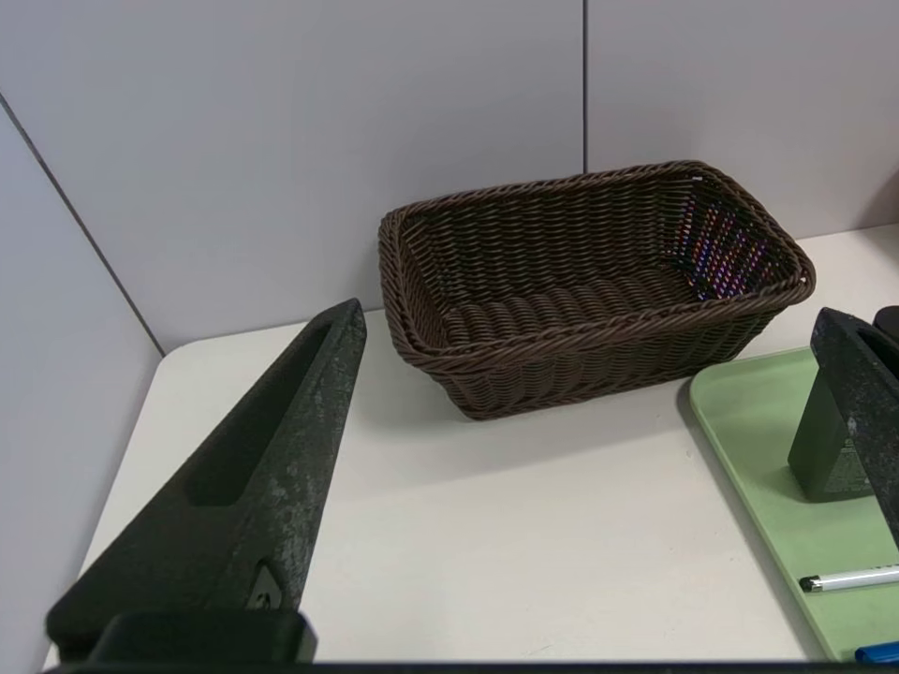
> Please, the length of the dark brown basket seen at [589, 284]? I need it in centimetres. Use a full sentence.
The longest side of the dark brown basket seen at [589, 284] is approximately 29.4 centimetres.
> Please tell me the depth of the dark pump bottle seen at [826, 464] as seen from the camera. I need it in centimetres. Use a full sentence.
Seen from the camera, the dark pump bottle seen at [826, 464] lies at a depth of 36.3 centimetres.
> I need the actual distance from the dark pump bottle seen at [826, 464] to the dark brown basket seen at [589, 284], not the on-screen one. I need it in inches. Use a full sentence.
A string stretched from the dark pump bottle seen at [826, 464] to the dark brown basket seen at [589, 284] would measure 10.7 inches.
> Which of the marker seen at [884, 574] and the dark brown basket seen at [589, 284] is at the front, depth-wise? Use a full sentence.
The marker seen at [884, 574] and the dark brown basket seen at [589, 284] differ in depth, and the closer of them is the marker.
